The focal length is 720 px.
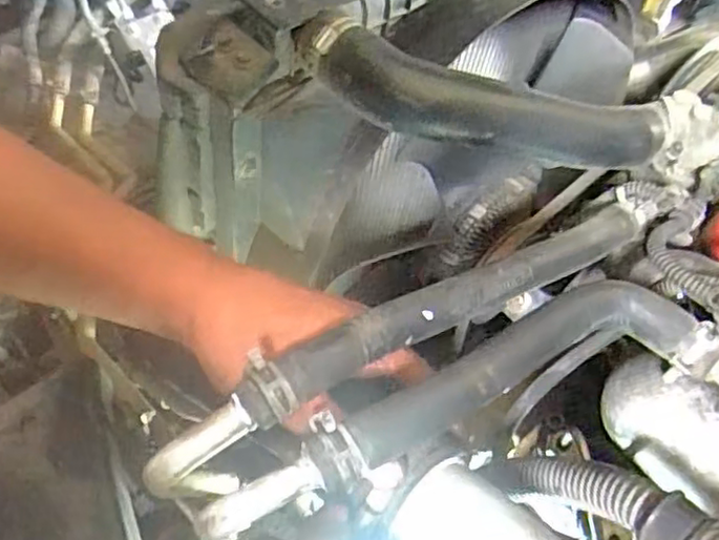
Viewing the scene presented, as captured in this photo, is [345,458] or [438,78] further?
[438,78]

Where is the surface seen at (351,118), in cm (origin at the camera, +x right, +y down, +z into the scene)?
(-0.6, -10.7, 50.6)

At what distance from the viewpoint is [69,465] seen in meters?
0.364

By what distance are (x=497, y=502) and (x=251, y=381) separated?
0.444 ft

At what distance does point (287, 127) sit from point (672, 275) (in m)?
0.277

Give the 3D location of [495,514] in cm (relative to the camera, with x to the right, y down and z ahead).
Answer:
(6.7, 11.9, 35.0)

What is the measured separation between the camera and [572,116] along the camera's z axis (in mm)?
498

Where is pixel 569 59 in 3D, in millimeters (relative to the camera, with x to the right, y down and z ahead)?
(209, -210, 716)

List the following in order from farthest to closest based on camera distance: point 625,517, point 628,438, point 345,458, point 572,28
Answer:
point 572,28, point 628,438, point 625,517, point 345,458

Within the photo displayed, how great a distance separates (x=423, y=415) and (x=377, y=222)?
0.502 meters

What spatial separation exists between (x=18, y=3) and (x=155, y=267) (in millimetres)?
896

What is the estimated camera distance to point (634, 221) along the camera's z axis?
0.457 m

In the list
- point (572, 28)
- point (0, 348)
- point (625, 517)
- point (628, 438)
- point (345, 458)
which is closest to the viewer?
point (345, 458)

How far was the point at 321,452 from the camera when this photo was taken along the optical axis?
1.027 feet

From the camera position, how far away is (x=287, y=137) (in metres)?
0.525

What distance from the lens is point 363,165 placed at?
539 millimetres

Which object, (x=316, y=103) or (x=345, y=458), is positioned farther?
(x=316, y=103)

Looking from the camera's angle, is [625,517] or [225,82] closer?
[625,517]

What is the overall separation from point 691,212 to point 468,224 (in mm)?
266

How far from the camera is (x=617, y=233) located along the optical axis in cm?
44.3

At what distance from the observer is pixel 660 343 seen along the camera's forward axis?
0.379 meters

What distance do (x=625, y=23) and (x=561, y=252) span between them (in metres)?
0.423

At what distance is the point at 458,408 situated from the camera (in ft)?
1.115
